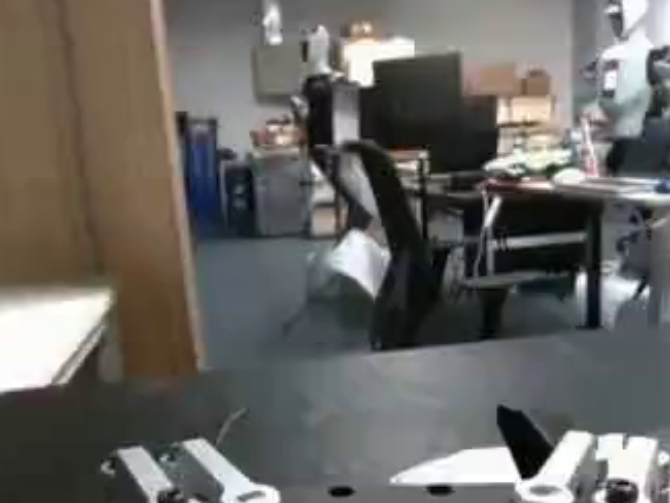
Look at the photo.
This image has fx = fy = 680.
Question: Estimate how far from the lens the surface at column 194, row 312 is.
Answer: 4 feet

